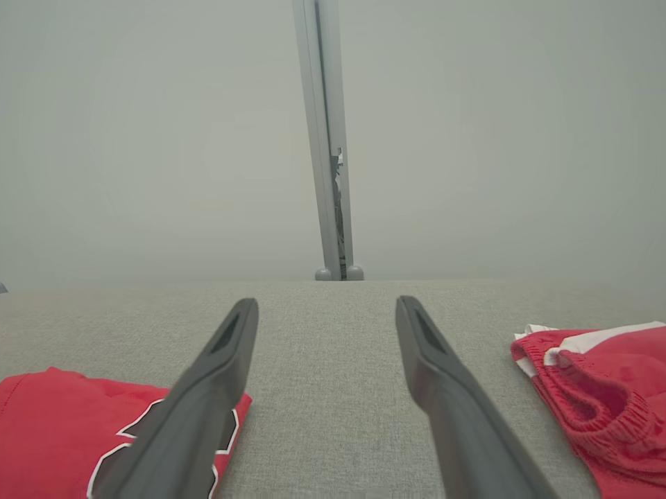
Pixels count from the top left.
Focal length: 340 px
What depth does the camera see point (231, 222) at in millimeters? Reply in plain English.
Estimated at 787 mm.
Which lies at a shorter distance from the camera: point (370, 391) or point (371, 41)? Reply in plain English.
Point (370, 391), I think.
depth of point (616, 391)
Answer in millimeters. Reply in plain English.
Around 213 mm.
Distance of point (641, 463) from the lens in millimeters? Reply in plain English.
Close to 192 mm.
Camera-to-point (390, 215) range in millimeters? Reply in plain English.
Roughly 747 mm.
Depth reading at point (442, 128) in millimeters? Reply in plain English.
Roughly 662 mm from the viewpoint.
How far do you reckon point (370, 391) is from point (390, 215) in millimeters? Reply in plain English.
It's about 510 mm.
